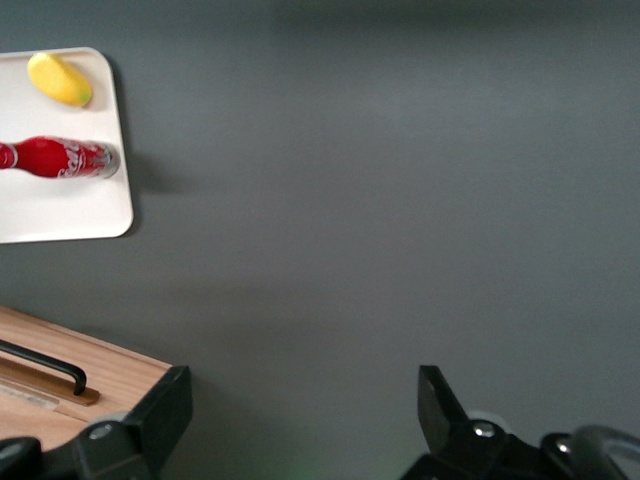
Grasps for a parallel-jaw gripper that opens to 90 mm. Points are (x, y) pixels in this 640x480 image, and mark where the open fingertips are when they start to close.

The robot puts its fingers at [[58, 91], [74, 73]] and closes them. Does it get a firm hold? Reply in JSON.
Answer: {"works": false, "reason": "too_narrow"}

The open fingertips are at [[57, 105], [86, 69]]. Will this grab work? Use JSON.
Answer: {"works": true}

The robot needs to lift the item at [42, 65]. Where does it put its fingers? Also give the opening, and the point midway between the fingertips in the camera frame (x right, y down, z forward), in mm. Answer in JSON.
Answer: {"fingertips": [[51, 100], [81, 64]], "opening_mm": 69, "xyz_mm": [-364, -223, 538]}

